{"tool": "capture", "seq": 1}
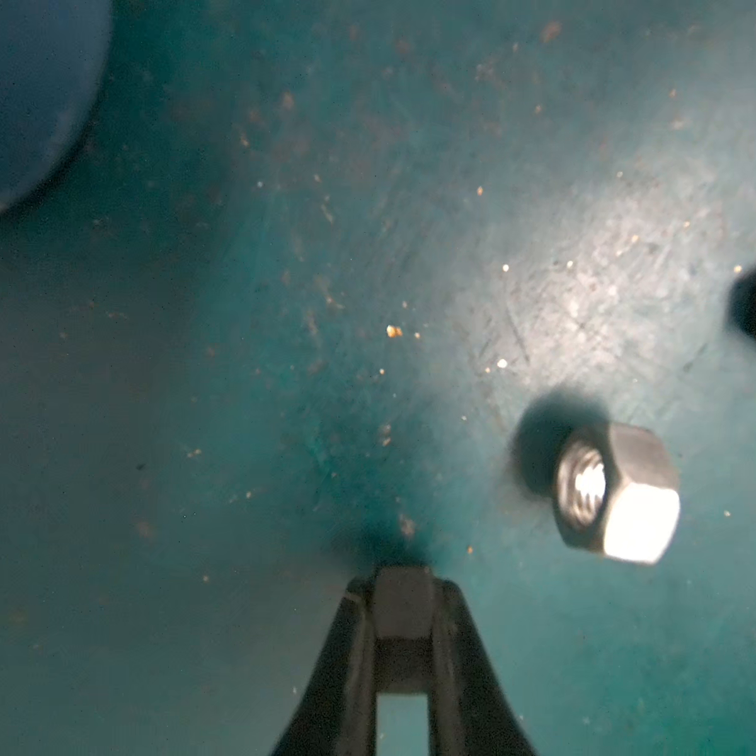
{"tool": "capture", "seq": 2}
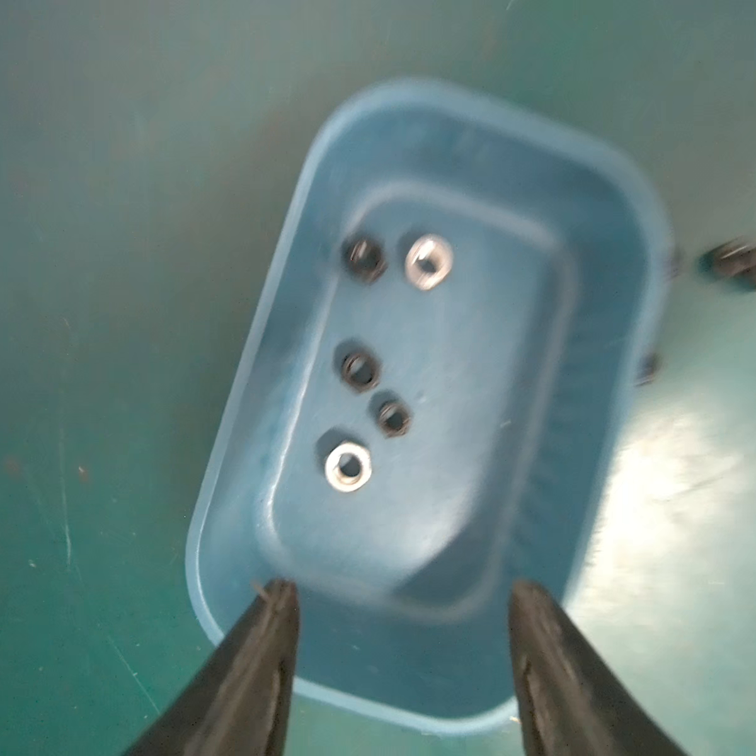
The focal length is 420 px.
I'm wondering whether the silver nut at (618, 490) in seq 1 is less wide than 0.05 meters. Yes.
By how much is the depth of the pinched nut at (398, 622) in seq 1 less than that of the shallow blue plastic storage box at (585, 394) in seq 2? 0.129 meters.
